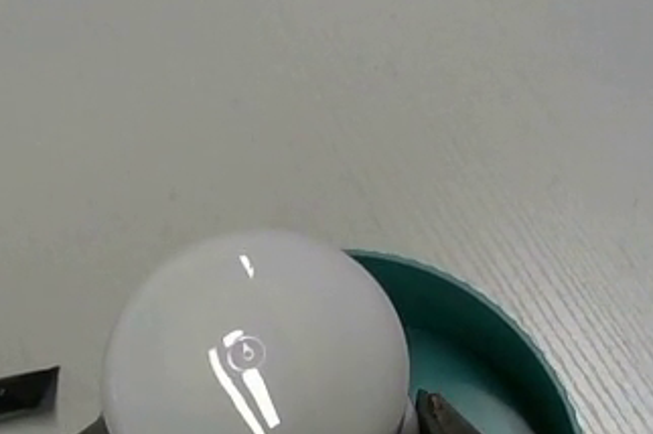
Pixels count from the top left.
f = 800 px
Question: Tell me how far into the scene the white bottle near column 258, row 412 sits, measured from the camera. (in m)
Answer: 0.095 m

